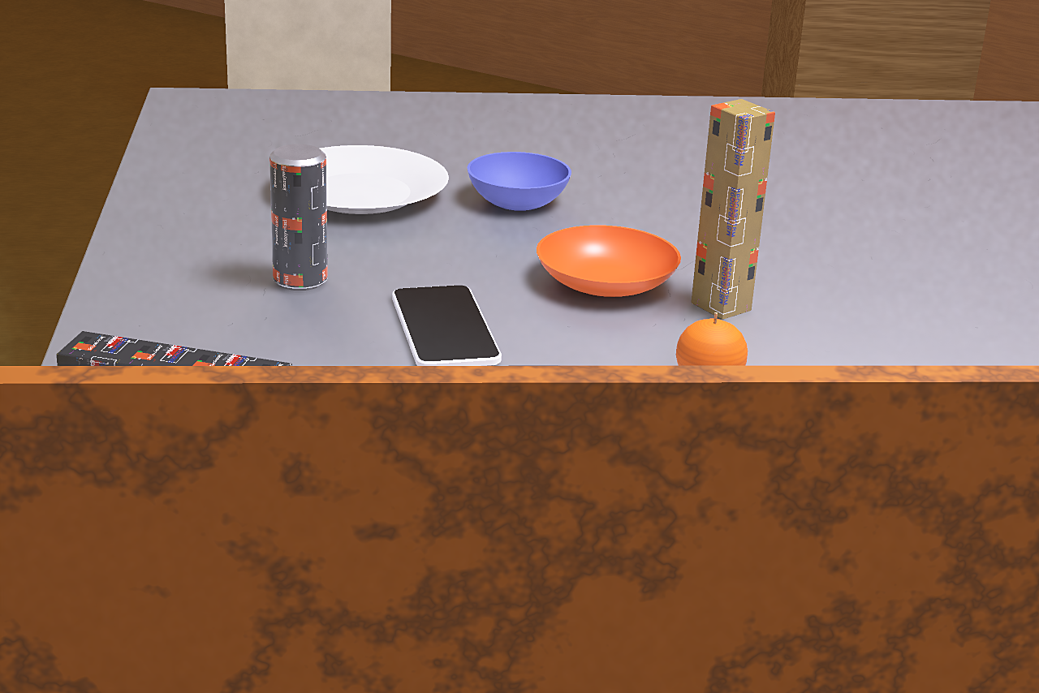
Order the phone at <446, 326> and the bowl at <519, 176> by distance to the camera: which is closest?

The phone

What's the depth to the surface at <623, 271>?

Around 1.61 m

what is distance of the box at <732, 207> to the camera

Around 1.48 m

